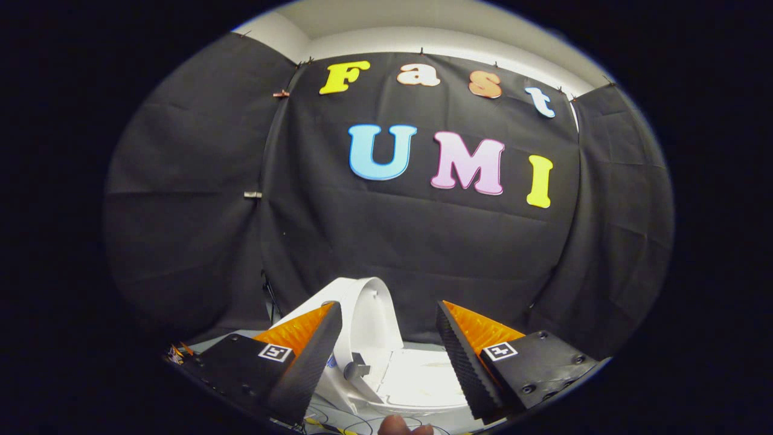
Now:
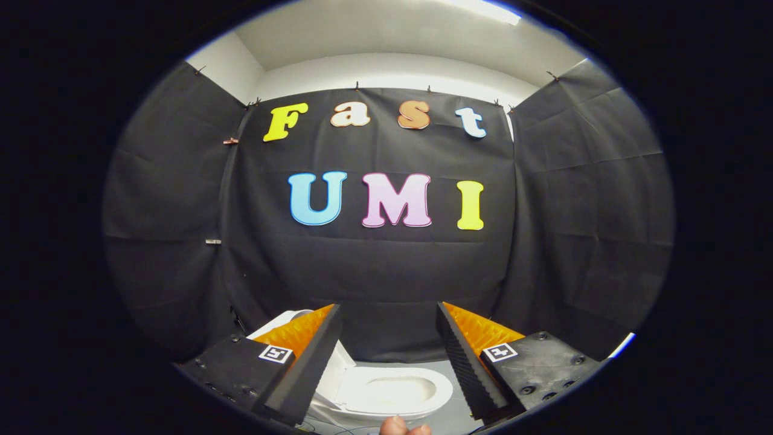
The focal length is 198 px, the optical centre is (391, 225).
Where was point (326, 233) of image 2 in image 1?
[388, 190]
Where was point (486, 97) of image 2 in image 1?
[550, 83]
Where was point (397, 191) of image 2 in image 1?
[471, 153]
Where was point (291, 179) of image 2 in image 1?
[352, 129]
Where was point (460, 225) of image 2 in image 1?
[529, 199]
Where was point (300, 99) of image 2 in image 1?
[360, 58]
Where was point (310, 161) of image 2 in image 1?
[374, 114]
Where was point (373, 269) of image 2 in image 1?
[436, 236]
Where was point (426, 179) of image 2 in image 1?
[500, 146]
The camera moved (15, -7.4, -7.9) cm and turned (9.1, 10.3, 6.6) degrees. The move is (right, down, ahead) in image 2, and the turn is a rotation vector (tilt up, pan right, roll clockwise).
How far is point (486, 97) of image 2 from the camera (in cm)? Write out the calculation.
Match in image 1: (550, 83)
Lens distortion: too large to triangulate
Depth ≈ 112.5 cm
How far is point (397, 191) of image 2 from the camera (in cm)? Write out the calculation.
Match in image 1: (471, 153)
Lens distortion: too large to triangulate
Depth ≈ 103.1 cm
